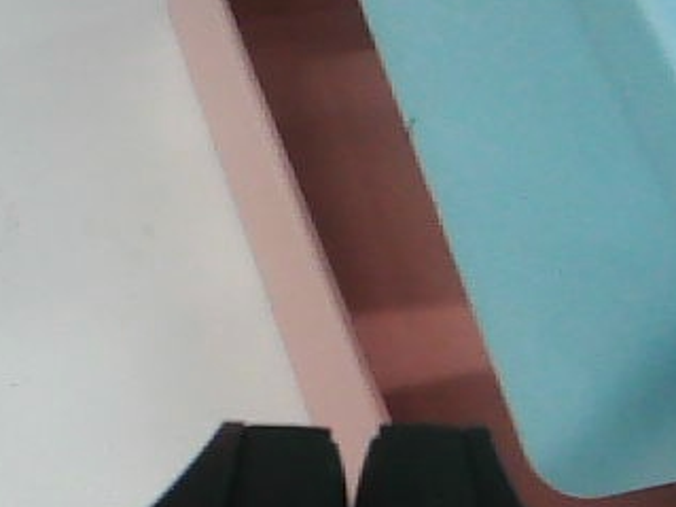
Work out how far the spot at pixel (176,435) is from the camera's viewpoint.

338 millimetres.

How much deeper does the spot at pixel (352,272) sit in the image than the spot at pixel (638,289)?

236 millimetres.

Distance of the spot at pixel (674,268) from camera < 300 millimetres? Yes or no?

Yes.

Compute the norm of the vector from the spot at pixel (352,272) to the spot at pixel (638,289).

239 millimetres.

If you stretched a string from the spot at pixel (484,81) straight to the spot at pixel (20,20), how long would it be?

293 millimetres.

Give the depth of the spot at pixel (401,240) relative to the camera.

389 millimetres.

